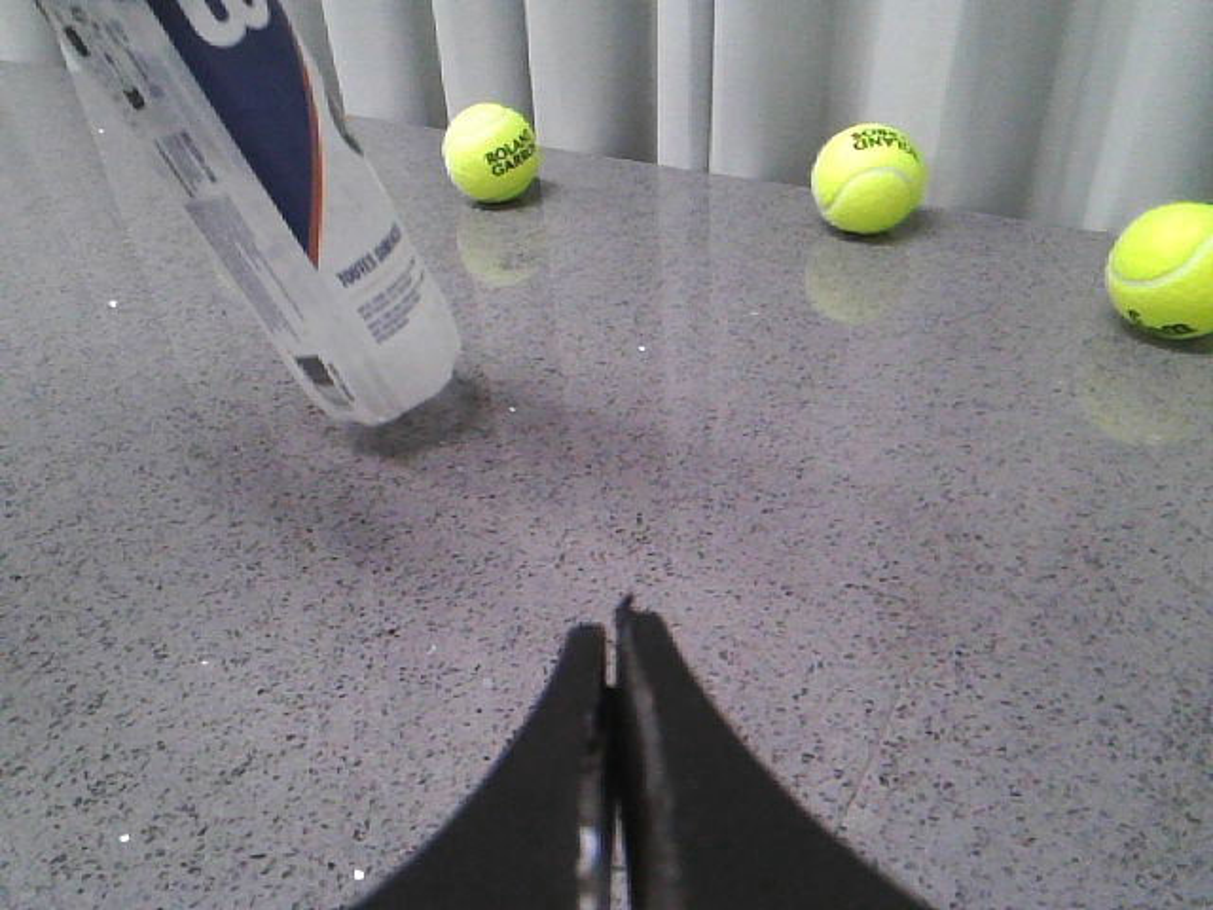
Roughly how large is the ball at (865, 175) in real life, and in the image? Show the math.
Actual size: about 6.5 cm
Edges: (838, 135), (896, 222)
Size in the image = sqrt((896 - 838)^2 + (222 - 135)^2) = 105 px
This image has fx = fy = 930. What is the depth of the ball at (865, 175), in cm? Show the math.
Depth = focal length * actual size / size in the image = 930 * 6.5 / 105 = 57.6 cm
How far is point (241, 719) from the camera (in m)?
0.308
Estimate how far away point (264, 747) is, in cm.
29.8
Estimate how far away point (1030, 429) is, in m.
0.424
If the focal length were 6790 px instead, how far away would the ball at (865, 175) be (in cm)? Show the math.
Depth = focal length * actual size / size in the image = 6790 * 6.5 / 105 = 420.3 cm
